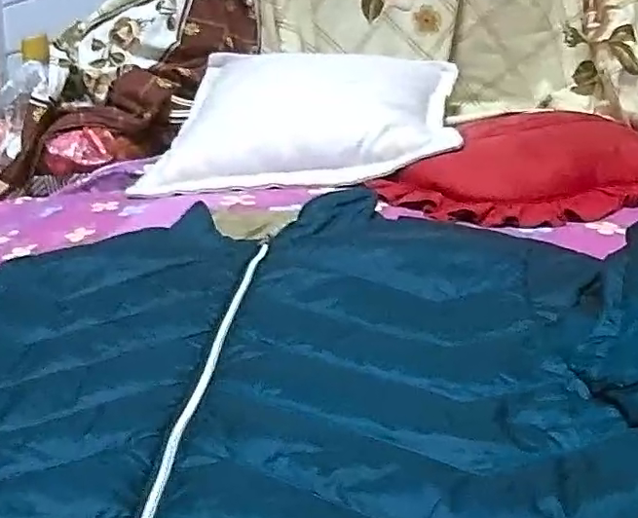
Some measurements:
Which one is farther, camera-wise: point x=258, y=378 or point x=145, y=50? Point x=145, y=50.
Which one is farther, camera-wise: point x=584, y=144 or point x=61, y=256? Point x=584, y=144.
Which one is farther, camera-wise: point x=194, y=68 or point x=177, y=372? Point x=194, y=68.
